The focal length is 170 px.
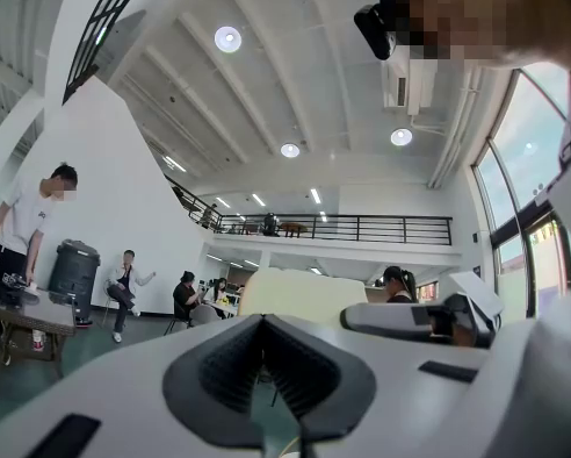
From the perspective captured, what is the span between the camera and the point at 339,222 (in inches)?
206.27

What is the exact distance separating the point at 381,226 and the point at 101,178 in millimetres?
6337

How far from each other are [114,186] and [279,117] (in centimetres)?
499.0

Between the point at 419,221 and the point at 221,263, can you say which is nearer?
the point at 419,221

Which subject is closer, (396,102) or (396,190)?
(396,102)

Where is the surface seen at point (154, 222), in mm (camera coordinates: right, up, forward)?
(-2530, 128, 2844)

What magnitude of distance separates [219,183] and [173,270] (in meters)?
5.266

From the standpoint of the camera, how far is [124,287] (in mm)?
1847

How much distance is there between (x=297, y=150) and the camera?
456.4 cm

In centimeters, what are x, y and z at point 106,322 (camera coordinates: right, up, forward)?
(-263.4, -145.1, 162.5)

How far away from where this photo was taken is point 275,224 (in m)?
6.123

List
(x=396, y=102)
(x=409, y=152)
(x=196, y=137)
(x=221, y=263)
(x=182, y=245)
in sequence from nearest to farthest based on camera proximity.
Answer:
1. (x=396, y=102)
2. (x=182, y=245)
3. (x=409, y=152)
4. (x=196, y=137)
5. (x=221, y=263)

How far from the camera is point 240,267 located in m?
8.915

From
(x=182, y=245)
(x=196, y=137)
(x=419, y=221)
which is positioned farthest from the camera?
(x=196, y=137)

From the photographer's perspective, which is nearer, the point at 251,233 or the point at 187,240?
the point at 187,240

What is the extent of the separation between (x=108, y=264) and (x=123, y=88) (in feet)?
19.391

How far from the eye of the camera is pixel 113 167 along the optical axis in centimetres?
196.5

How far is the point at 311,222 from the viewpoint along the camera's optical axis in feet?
19.525

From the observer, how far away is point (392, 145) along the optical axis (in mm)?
5093

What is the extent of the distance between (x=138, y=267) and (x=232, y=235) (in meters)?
3.630

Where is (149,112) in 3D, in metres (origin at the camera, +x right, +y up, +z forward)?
(-4.757, 4.308, 4.452)

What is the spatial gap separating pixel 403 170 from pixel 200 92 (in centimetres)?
676.3

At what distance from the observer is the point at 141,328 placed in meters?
2.065
